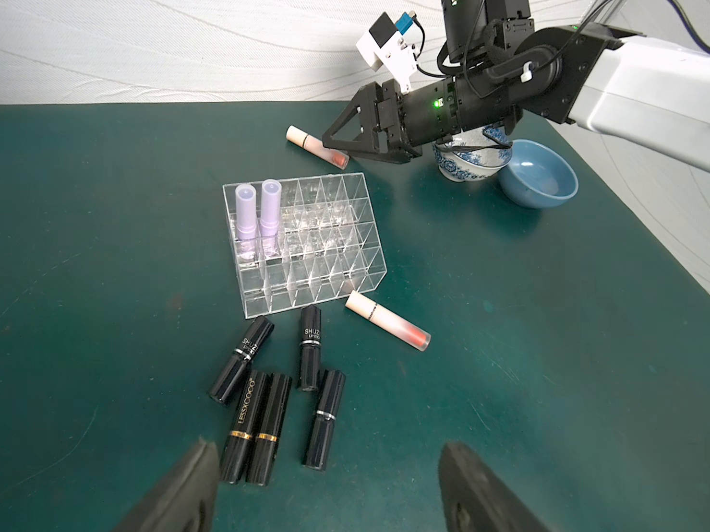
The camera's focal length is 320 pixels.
the shorter peach-pink tube located at [297, 136] lateral side relative to the gripper:
left
forward gap from the fingertips along the gripper's axis to the shorter peach-pink tube located at [297, 136] (inches):
16.1
Image-frame vertical shift to point the jaws at the shorter peach-pink tube located at [297, 136]:
up
